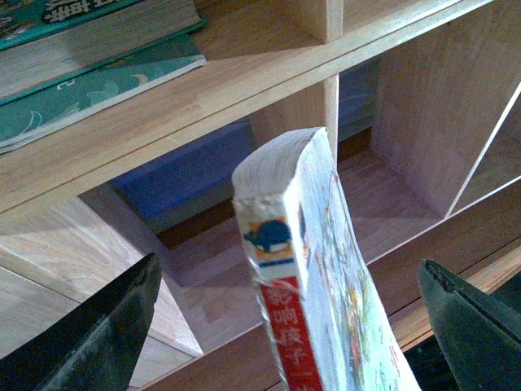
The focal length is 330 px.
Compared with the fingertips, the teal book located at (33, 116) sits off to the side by 8in left.
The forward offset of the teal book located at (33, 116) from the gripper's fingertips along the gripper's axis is 8in.
